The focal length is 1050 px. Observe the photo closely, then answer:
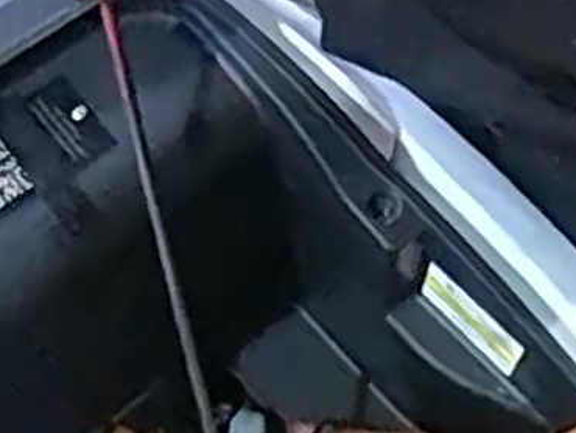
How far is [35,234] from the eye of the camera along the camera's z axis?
458 millimetres

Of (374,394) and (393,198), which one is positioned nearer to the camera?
(393,198)

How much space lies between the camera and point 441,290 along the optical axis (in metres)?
0.501

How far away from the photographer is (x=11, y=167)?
1.508 feet

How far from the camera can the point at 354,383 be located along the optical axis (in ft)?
1.939

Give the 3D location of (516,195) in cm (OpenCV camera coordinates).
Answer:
(10.9, -1.0, 50.4)

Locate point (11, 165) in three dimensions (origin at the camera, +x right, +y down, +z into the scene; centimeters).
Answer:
(-12.0, -2.2, 46.0)

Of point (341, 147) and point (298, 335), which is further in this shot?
point (298, 335)

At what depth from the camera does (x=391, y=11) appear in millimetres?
379

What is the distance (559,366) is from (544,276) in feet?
0.142

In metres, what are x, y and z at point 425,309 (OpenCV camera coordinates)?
(0.068, 0.046, 0.516)

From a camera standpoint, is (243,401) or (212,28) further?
(243,401)

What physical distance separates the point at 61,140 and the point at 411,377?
0.784 ft

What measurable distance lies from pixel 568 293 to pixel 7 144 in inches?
10.37

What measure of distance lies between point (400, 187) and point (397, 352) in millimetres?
145

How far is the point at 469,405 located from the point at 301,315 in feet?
0.360

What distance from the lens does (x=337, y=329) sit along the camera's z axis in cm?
60.1

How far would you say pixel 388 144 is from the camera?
514mm

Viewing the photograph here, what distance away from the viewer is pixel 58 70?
47.6 cm

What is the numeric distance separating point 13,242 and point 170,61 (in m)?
0.109

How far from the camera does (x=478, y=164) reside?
0.508 metres
